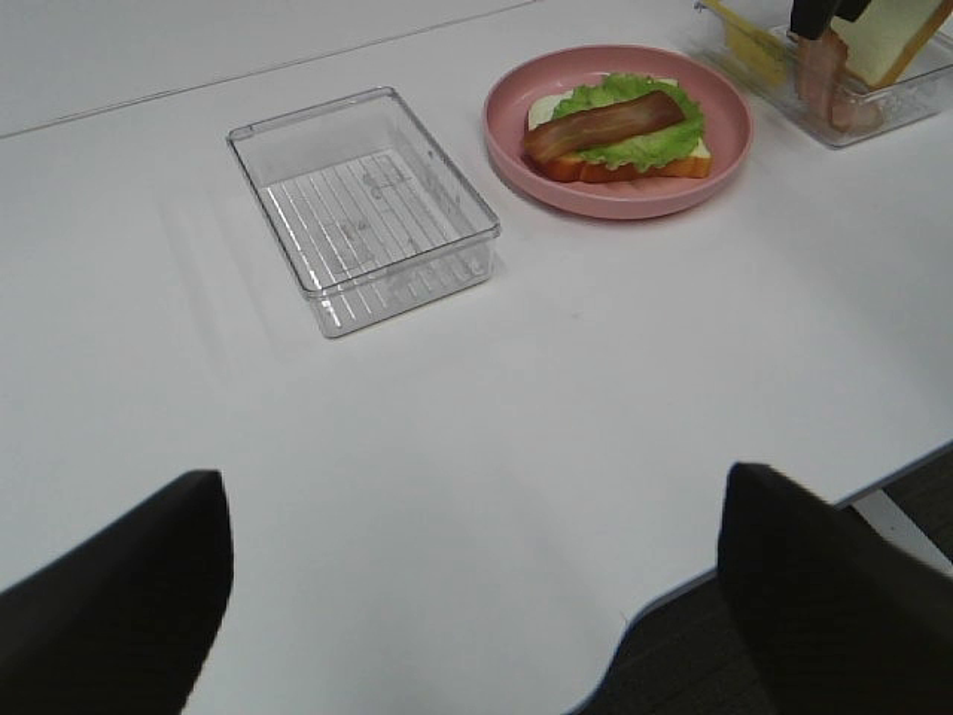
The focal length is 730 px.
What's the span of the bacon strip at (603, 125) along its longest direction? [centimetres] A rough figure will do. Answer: Approximately 12 cm.
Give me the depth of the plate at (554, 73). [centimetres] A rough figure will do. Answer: Roughly 64 cm from the viewpoint.
